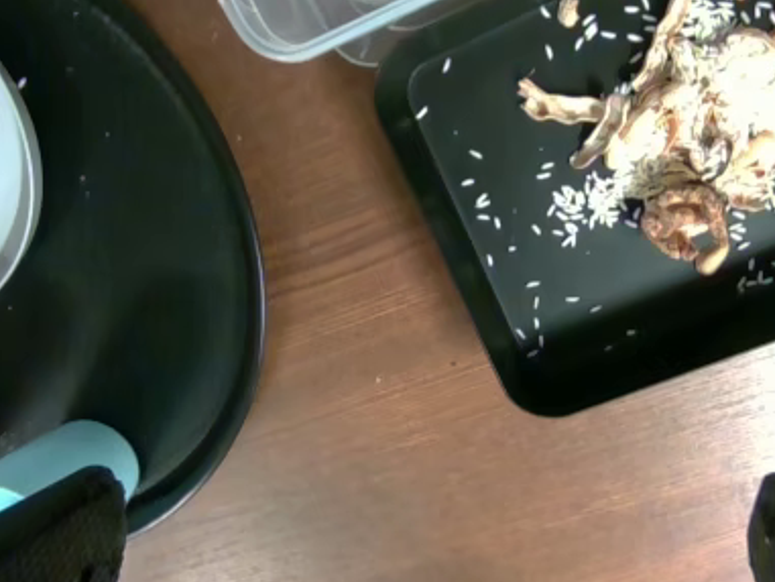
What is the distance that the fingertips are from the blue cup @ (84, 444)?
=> 332 mm
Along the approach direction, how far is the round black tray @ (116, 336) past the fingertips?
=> 244 mm
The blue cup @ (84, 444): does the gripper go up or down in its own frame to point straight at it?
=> down
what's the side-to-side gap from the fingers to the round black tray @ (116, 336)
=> left 178 mm
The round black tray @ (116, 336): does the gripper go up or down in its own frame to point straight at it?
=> down
